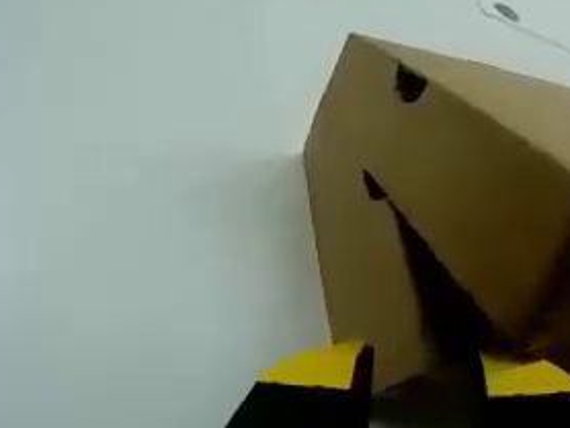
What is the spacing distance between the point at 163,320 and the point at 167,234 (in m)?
0.045

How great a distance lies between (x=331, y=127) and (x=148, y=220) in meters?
0.107

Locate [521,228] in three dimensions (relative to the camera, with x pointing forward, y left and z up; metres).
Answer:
(0.079, -0.048, -0.004)

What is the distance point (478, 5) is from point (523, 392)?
529 millimetres

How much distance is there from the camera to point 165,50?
0.946ft

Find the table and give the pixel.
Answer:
[15,127]

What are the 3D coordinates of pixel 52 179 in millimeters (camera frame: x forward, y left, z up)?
(218, 133, 13)

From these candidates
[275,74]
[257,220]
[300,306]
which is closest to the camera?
[300,306]

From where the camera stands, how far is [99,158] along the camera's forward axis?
0.232 meters

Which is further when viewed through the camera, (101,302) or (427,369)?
(101,302)

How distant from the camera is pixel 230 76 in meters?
0.289

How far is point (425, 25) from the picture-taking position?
0.393m

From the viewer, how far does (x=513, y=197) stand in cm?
8.2

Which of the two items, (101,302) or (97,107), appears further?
(97,107)

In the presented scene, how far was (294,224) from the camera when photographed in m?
0.239

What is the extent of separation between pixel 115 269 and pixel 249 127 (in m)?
0.122

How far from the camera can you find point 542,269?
7.3 centimetres

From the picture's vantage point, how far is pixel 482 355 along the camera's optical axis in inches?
3.70
